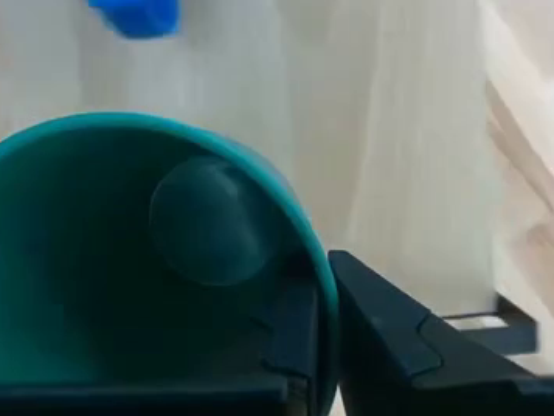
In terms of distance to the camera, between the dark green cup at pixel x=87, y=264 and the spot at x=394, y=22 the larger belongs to the spot at x=394, y=22.
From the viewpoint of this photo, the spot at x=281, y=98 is 20cm away.
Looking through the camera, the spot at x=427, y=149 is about 20cm away.
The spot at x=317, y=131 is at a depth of 20cm.
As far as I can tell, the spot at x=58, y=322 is 12cm from the camera.
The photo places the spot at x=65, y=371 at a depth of 12cm.
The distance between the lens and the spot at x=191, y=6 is 20cm.
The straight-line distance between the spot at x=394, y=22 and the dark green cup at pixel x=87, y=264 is 14cm.
